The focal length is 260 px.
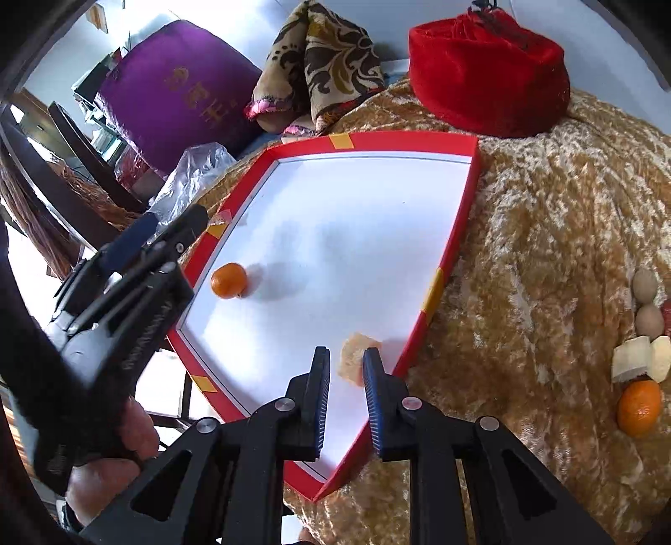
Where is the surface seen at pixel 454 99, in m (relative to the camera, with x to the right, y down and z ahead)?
(0.097, -0.163, 0.164)

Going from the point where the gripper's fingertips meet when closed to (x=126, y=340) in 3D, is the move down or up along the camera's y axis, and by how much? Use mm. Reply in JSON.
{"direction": "up", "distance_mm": 18}

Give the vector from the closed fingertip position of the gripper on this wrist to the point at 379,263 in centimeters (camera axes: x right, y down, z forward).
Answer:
(2.5, -5.3, 4.8)

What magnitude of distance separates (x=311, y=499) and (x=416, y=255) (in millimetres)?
165

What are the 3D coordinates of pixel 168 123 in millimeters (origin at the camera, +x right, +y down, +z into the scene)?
(-288, -271, 288)

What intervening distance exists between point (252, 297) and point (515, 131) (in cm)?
28.0

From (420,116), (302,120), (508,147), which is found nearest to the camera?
(508,147)

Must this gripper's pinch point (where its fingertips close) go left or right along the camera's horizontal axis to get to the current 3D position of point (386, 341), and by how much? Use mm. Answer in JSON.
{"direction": "right", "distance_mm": 26}

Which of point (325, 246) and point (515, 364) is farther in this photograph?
point (325, 246)

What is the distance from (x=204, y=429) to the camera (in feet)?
0.21

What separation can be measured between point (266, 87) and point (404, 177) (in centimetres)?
20.7

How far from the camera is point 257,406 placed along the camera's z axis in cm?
17.9

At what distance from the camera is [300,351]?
17.8 centimetres

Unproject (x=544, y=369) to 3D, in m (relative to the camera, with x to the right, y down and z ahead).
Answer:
(0.113, 0.046, 0.106)

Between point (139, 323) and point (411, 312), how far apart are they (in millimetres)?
141

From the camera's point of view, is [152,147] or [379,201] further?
[152,147]

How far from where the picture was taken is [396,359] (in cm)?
14.6

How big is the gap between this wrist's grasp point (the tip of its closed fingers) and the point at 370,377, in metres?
0.03

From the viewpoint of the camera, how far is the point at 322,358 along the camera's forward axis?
0.11 metres

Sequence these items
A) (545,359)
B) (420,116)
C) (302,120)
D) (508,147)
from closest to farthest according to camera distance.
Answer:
(545,359) → (508,147) → (420,116) → (302,120)

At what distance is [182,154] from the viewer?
34.6 centimetres

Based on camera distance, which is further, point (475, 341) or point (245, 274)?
point (245, 274)

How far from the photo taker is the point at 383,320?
6.27 inches

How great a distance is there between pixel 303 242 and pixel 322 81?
0.20m

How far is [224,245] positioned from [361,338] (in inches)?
8.67

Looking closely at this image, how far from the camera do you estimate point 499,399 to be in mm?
111

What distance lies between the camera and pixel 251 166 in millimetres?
288
